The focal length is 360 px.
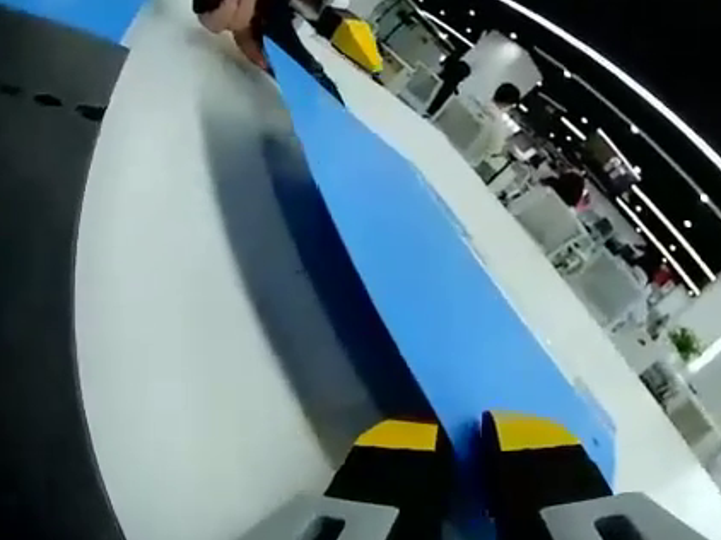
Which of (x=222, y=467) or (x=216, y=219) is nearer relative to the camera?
(x=222, y=467)

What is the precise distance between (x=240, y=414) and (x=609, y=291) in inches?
97.41

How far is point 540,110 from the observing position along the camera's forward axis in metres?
2.893

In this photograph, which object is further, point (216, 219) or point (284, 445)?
point (216, 219)

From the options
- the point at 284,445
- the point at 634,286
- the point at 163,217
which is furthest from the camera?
the point at 634,286

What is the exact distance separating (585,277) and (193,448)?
2.494 meters

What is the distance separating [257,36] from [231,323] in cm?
27.0

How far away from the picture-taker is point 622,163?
2378 mm

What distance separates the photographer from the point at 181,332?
0.106 metres

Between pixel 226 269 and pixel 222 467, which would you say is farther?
pixel 226 269

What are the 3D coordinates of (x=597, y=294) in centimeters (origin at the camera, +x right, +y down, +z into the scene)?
(154.2, 18.4, 201.6)

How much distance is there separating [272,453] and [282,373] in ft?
0.100

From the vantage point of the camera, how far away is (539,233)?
2.127 metres

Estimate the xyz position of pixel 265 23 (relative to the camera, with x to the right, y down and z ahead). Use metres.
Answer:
(-0.100, -0.208, 0.257)

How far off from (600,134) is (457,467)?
320.5cm

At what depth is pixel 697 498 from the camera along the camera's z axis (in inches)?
10.73

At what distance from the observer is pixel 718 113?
1898 millimetres

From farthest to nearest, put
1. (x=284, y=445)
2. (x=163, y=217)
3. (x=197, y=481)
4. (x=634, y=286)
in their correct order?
(x=634, y=286)
(x=163, y=217)
(x=284, y=445)
(x=197, y=481)

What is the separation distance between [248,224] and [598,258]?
2401 millimetres

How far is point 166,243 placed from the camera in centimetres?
12.3

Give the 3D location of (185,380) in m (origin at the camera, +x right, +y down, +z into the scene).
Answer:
(-0.054, 0.032, 0.096)

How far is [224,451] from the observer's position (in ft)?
0.290

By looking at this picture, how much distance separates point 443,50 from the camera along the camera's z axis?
15.412ft
